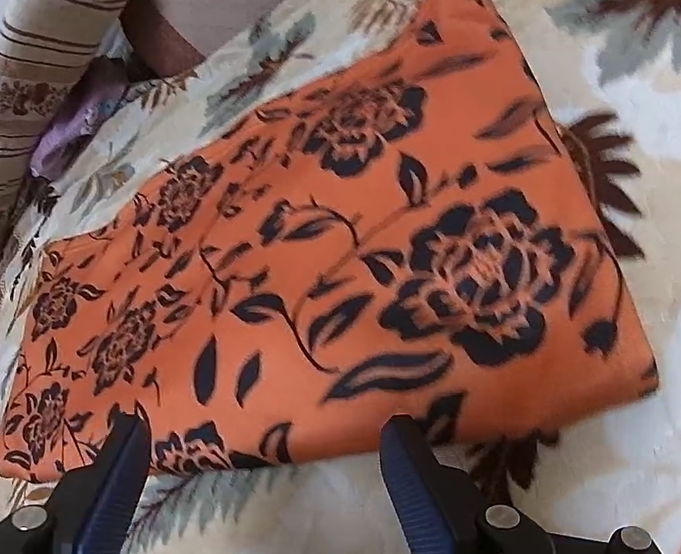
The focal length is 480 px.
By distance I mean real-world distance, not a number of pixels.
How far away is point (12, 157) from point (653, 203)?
2.463 feet

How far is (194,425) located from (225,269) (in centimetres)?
9.1

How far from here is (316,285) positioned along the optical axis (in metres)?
0.21

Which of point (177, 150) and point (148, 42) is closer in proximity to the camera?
point (177, 150)

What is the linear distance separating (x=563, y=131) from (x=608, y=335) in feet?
0.40

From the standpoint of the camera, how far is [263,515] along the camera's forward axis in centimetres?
19.2

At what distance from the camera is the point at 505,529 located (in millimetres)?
75

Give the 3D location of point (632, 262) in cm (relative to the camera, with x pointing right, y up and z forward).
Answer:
(11.3, 0.7, 16.0)

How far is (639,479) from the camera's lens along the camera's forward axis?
120 mm

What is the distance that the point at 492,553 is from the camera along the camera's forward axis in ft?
0.24

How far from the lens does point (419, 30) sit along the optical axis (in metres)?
0.28

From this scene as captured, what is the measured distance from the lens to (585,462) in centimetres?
13.4

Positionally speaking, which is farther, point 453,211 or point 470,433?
point 453,211

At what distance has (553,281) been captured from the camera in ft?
0.49

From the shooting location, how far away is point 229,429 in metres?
0.20

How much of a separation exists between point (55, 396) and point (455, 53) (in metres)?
0.37

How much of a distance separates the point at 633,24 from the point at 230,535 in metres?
0.34

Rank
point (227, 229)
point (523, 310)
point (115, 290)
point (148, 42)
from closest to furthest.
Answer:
point (523, 310)
point (227, 229)
point (115, 290)
point (148, 42)

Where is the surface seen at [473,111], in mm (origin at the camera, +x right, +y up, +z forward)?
(62, 74, 204)

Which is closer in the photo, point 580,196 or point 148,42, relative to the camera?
point 580,196

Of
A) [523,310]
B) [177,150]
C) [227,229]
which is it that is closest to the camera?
[523,310]

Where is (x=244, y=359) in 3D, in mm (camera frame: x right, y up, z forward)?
(-41, -36, 205)

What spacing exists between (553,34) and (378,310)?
20.1cm
